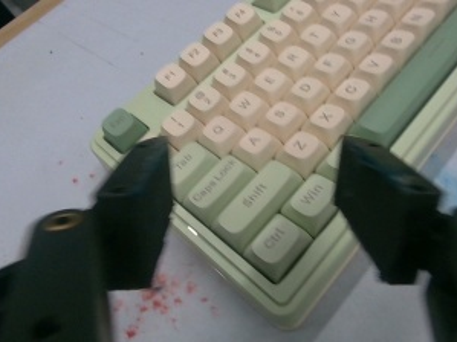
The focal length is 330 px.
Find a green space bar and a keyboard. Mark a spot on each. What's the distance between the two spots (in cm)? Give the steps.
Green space bar: pixel (393, 110), depth ≈ 14.3 cm
Keyboard: pixel (304, 72), depth ≈ 17.0 cm
Offset in the image plane ≈ 4.2 cm
Depth offset = 17.0 - 14.3 = 2.7 cm
Distance = √(offset in the image plane² + depth offset²) = √(4.2² + 2.7²) = 5.0 cm
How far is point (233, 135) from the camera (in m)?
0.16
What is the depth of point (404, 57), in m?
0.16
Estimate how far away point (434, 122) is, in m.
0.14
